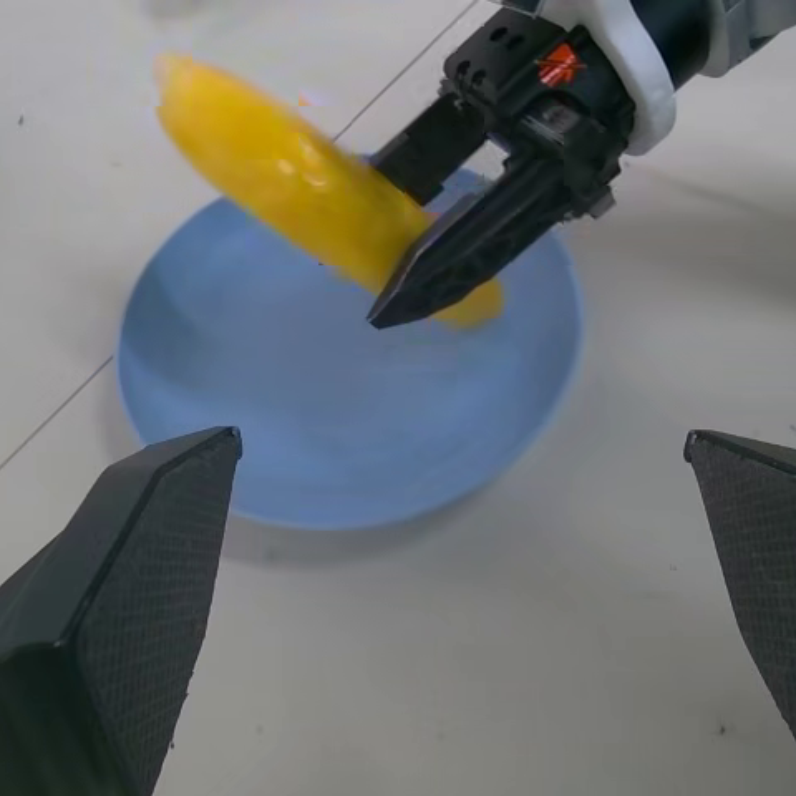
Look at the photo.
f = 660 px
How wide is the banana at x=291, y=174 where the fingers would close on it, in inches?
Somewhere near 1.2 in.
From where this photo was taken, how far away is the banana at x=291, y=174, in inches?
The camera is 7.5 in from the banana at x=291, y=174.
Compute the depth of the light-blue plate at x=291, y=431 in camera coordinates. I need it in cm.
I'd say 25.6 cm.
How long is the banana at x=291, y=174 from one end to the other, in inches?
Best guess, 3.5 in.
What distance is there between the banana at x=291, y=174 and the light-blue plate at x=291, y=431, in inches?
4.0 in
